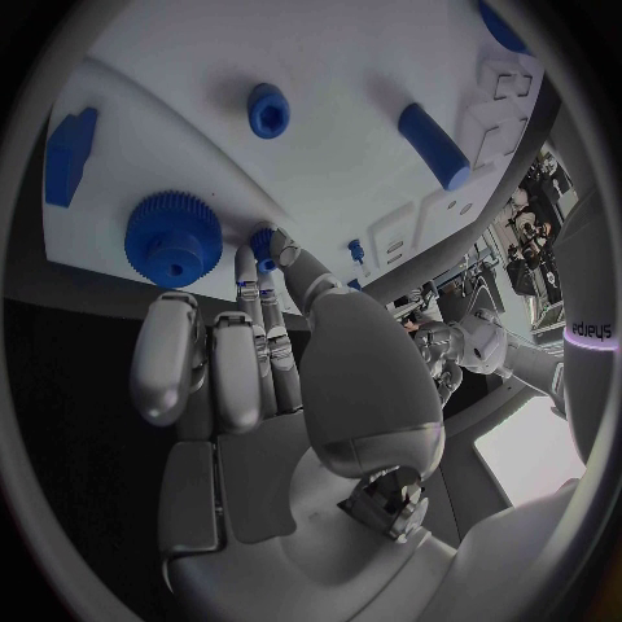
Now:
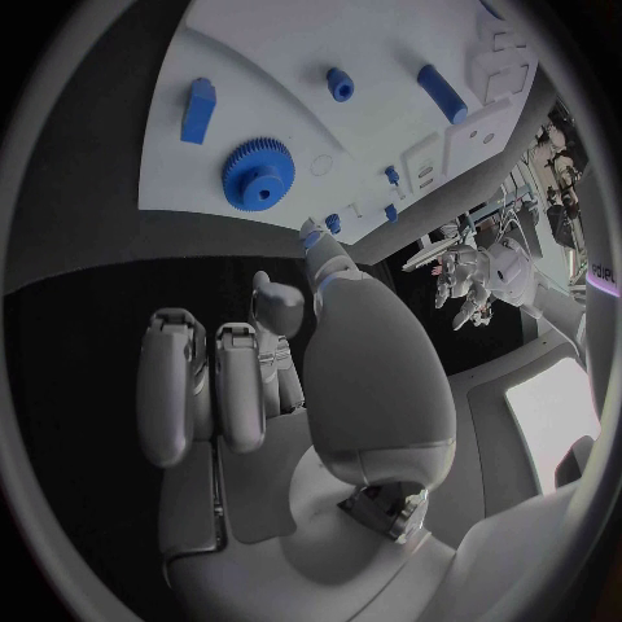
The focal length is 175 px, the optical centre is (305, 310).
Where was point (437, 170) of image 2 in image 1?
[407, 244]
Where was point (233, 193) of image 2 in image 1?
[138, 260]
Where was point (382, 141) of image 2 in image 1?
[345, 209]
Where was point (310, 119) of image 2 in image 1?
[241, 170]
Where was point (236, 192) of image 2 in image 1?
[141, 260]
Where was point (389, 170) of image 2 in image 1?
[353, 244]
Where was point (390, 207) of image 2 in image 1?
[354, 282]
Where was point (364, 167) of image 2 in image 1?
[321, 240]
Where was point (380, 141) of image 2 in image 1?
[342, 209]
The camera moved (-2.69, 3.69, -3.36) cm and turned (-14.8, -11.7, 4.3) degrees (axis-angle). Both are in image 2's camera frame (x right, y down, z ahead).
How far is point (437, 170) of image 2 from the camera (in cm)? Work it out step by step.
In image 1: (407, 244)
Lens distortion: too large to triangulate
Depth ~ 18.6 cm
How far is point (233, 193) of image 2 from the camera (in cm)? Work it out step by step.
In image 1: (138, 260)
Lens distortion: too large to triangulate
Depth ~ 11.8 cm
